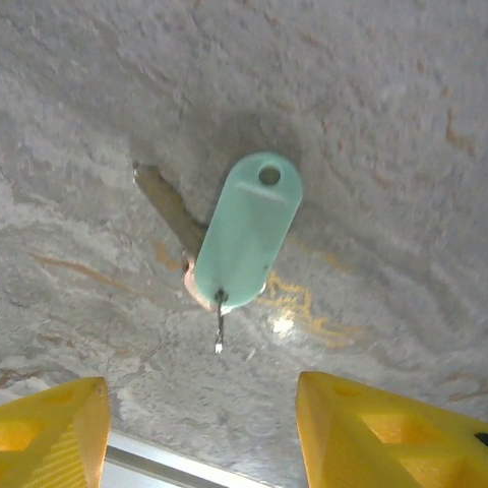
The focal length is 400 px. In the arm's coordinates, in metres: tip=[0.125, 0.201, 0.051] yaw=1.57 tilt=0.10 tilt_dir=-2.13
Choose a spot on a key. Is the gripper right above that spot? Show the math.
Key: pixel (248, 239)
Spot straight below the gripper: (211, 308)
Gap right in the image ≈ 0.011 m
Gap up in the image ≈ 0.025 m
Image right, in the arm's axes = (cos(yaw), sin(yaw)) = (cos(1.57), sin(1.57)) = (0.001, 1.000)
Image up, in the arm's axes = (-sin(yaw), cos(yaw)) = (-1.000, 0.001)
Move = gap right × image right + gap up × image up = 0.011 × (0.001, 1.000) + 0.025 × (-1.000, 0.001) = (-0.025, 0.011) m
New position = tip + move = (0.125, 0.201) + (-0.025, 0.011) = (0.100, 0.212) m
Distance to move = √((-0.025)² + 0.011²) = 0.027 m
Lined up (within 0.02 m)? 0.027 ≥ 0.02, so no
